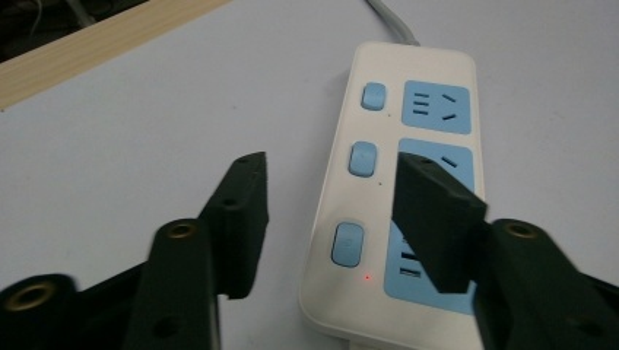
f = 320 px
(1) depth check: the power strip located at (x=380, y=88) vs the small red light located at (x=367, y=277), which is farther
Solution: the power strip
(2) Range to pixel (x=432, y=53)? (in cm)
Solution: 19.0 cm
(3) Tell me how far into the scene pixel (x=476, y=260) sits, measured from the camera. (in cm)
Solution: 7.5 cm
